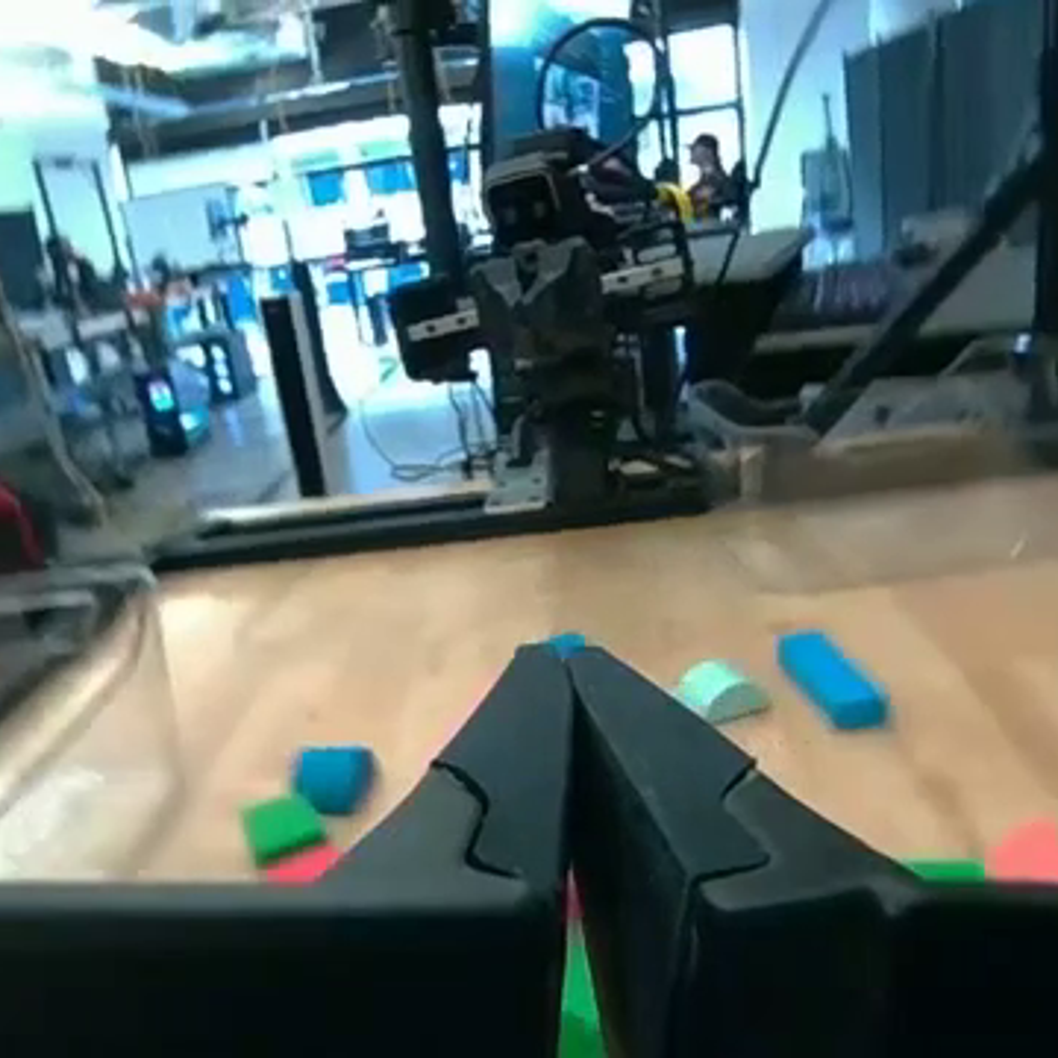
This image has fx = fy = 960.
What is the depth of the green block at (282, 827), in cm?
37.6
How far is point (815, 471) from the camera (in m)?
0.727
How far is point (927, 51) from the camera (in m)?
2.776
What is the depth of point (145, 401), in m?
4.938
